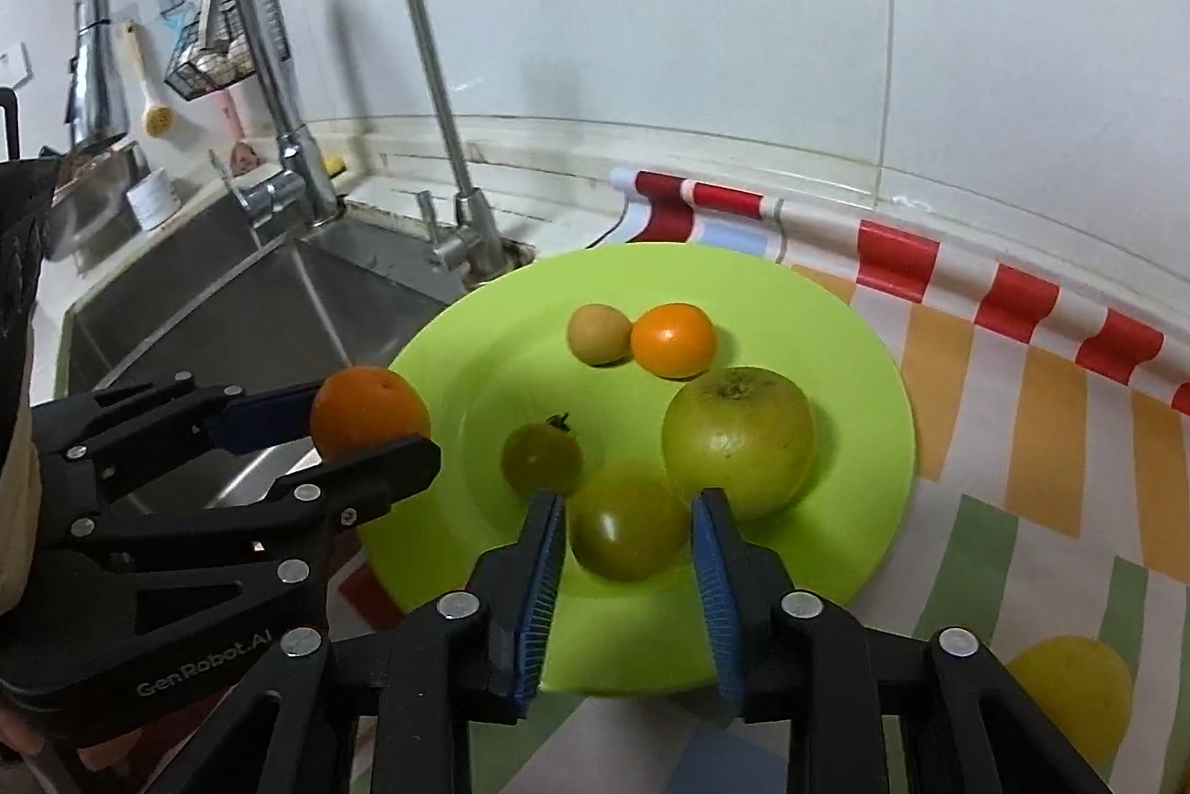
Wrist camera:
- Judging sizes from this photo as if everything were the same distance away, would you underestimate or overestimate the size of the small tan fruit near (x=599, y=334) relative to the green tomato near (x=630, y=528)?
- underestimate
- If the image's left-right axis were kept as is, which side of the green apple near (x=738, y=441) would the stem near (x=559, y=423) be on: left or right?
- left
